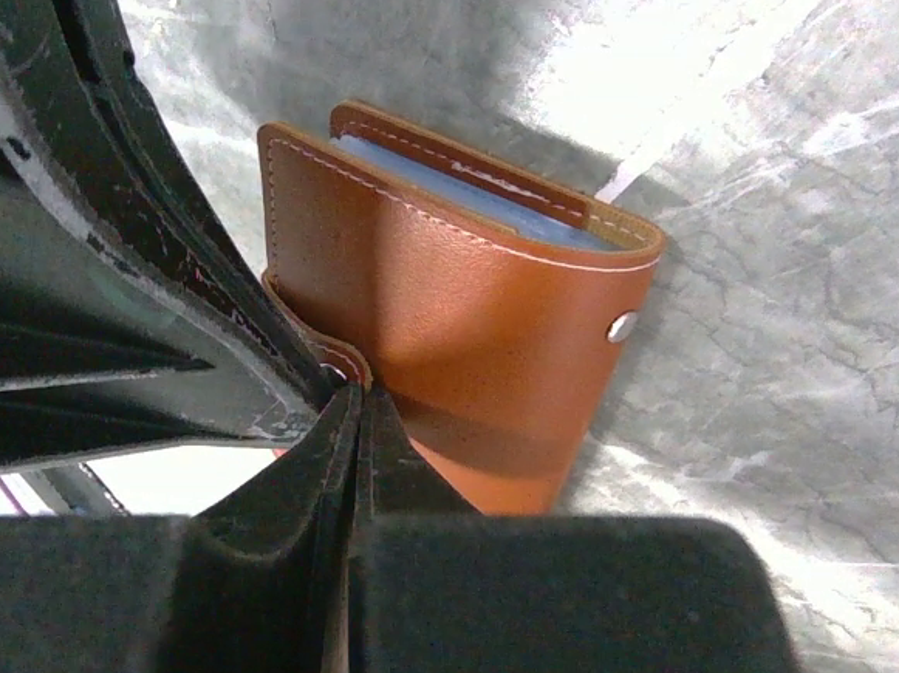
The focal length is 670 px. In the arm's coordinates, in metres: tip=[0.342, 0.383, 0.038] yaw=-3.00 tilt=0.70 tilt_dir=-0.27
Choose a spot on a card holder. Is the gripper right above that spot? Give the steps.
Card holder: pixel (457, 279)
Where the gripper would land: (425, 348)
Gap right in the image ≈ 0.020 m
Gap up in the image ≈ 0.037 m
Image right, in the arm's axes = (cos(yaw), sin(yaw)) = (cos(-3.00), sin(-3.00)) = (-0.990, -0.141)
Image up, in the arm's axes = (-sin(yaw), cos(yaw)) = (0.141, -0.990)
Move = gap right × image right + gap up × image up = 0.020 × (-0.990, -0.141) + 0.037 × (0.141, -0.990) = (-0.015, -0.039) m
Goal = tip + move = (0.342, 0.383) + (-0.015, -0.039) = (0.327, 0.344) m
Length of the move = √((-0.015)² + (-0.039)²) = 0.042 m
Lined up (within 0.02 m)? 0.042 ≥ 0.02, so no
